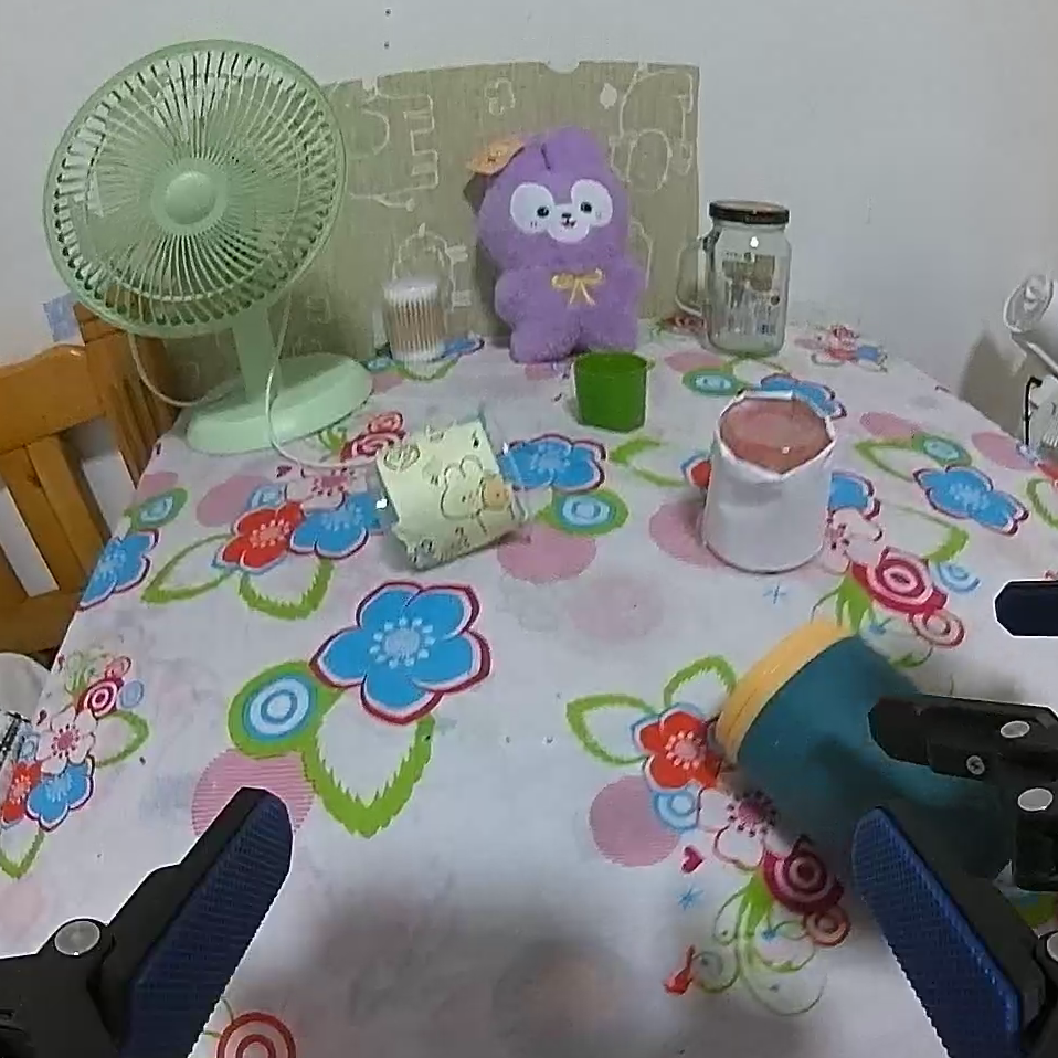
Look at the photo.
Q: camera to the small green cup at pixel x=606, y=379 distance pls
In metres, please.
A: 0.445 m from the camera.
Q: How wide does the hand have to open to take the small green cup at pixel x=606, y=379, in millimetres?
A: My estimate is 49 mm.
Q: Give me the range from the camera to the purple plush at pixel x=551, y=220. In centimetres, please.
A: Approximately 52.4 cm.
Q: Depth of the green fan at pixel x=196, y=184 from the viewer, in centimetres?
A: It's 32.2 cm away.
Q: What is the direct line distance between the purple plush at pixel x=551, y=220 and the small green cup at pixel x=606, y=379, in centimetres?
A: That's roughly 20.0 cm.
